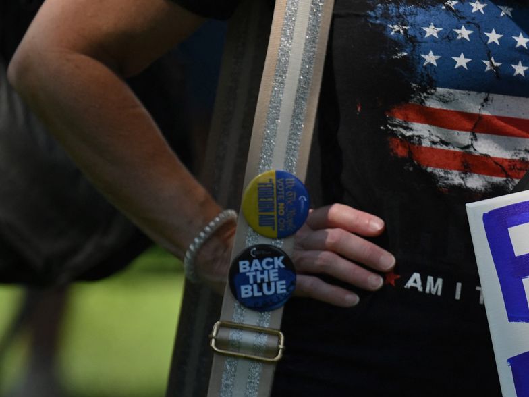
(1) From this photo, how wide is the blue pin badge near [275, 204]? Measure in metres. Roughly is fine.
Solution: About 0.06 metres.
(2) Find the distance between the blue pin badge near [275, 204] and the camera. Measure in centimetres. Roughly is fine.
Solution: About 158 centimetres.
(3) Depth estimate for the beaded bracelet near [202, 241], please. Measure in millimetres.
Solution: About 1644 millimetres.
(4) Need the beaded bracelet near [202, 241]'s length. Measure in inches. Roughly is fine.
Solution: About 3 inches.
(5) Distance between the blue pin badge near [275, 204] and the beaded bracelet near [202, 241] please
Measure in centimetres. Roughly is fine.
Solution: About 10 centimetres.
